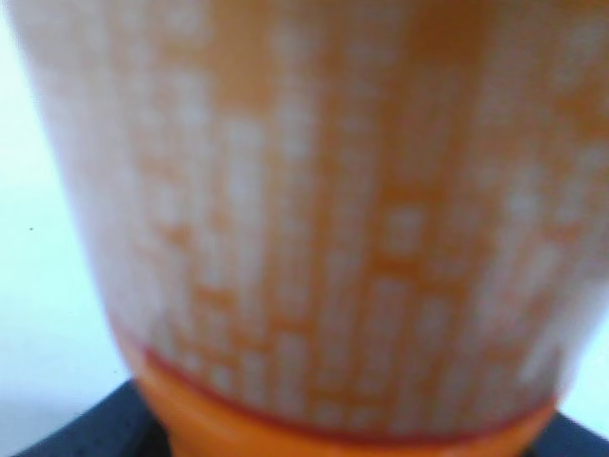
Is the surface at column 68, row 335 more than 50 centimetres from where the picture was taken?
No
How far back from the lens is the surface at column 54, row 329?
Its depth is about 20.0 centimetres.
Where along the depth axis is the surface at column 49, row 345, counting from the camera?
That's 19.9 centimetres.
